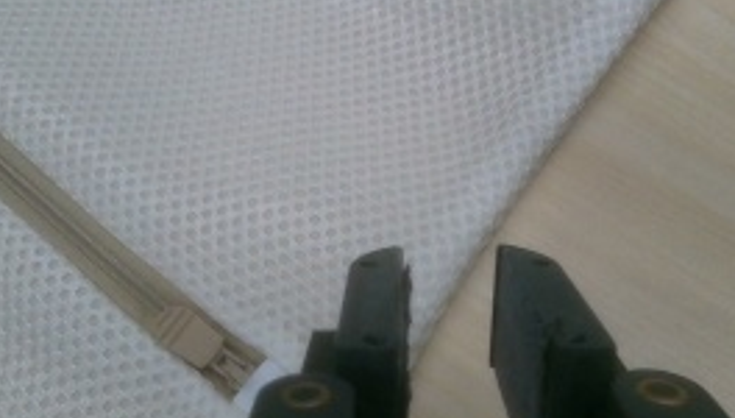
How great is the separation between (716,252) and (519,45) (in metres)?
0.07

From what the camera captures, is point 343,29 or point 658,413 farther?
point 343,29

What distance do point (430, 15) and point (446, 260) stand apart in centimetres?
7.5

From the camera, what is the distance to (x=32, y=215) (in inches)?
6.75

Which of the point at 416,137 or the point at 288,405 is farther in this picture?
the point at 416,137

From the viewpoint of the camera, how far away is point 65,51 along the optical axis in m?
0.19

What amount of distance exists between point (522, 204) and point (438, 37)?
0.06m

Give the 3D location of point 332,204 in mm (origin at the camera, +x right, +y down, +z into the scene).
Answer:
(-9, -1, 161)

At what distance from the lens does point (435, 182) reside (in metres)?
0.16

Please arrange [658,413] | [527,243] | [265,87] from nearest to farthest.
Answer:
[658,413] → [527,243] → [265,87]

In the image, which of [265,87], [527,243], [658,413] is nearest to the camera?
[658,413]

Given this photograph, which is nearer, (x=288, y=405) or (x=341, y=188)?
(x=288, y=405)

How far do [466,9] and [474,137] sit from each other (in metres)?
0.04

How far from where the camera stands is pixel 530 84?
0.539ft

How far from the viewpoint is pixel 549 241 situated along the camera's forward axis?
153 mm

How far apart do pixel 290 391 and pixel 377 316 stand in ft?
0.06

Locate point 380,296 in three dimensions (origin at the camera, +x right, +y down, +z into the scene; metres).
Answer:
(0.002, 0.012, 0.084)

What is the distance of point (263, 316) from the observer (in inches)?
5.96

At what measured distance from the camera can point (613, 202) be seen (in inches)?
6.09

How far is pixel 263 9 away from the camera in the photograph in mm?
191

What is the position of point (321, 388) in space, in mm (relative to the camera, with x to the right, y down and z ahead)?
(-5, 20, 67)

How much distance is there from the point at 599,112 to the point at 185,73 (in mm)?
120

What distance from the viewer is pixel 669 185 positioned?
0.15m
